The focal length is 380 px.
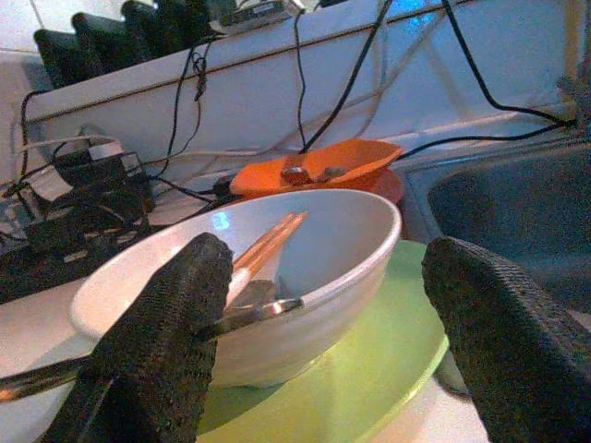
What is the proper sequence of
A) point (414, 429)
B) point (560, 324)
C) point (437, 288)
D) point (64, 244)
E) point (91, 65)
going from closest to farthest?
point (560, 324) < point (437, 288) < point (414, 429) < point (64, 244) < point (91, 65)

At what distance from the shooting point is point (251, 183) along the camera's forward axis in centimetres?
44.1

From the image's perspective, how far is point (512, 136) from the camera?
20.67 inches

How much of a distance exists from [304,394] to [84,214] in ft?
1.663

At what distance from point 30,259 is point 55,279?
0.036 m

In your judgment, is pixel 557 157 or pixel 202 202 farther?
pixel 202 202

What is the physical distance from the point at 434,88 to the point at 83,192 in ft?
1.789

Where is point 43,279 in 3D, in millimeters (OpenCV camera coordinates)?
(-288, 65, 418)

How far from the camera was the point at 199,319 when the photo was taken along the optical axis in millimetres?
77

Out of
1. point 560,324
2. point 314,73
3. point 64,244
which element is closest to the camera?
point 560,324

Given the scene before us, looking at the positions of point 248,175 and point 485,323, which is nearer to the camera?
point 485,323

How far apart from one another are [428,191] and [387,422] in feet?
1.111

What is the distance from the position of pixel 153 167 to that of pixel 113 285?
0.499 m

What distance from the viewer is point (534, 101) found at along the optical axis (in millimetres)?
512

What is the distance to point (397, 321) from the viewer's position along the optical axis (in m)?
0.195

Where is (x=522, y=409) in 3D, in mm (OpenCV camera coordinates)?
(37, 31, 61)

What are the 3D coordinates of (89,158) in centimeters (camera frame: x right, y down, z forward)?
(-33.2, -10.1, 58.7)

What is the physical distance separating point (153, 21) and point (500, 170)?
598 millimetres

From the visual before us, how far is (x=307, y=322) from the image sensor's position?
0.128 m

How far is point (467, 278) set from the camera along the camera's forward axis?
8.0 centimetres

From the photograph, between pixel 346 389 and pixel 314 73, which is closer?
pixel 346 389

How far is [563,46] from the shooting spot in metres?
0.481

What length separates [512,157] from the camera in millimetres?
472
